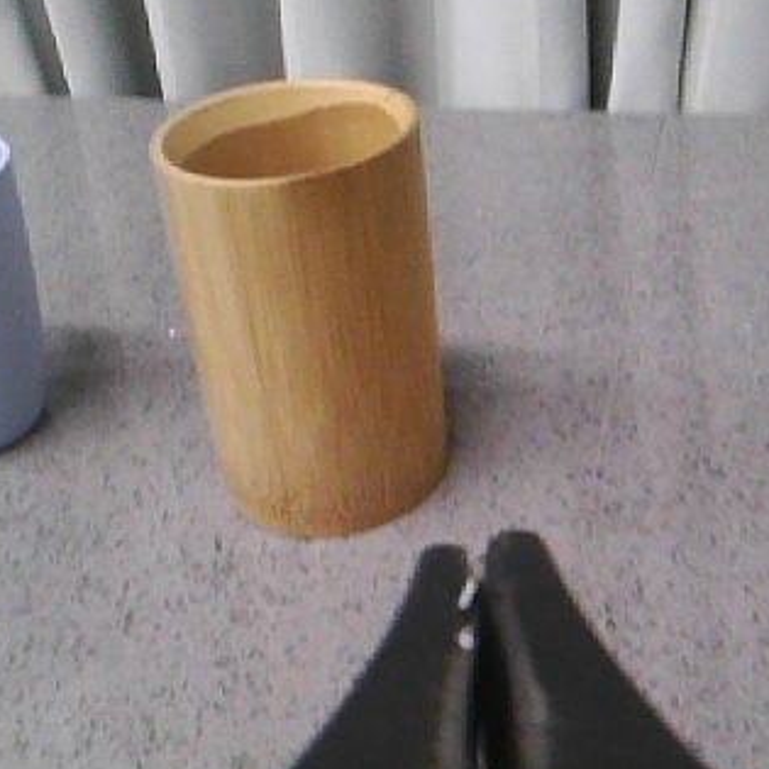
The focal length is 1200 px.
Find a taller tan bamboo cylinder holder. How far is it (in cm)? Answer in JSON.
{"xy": [294, 184], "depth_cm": 32.8}
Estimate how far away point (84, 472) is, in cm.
43.1
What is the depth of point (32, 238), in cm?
60.0
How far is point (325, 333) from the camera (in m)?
0.355
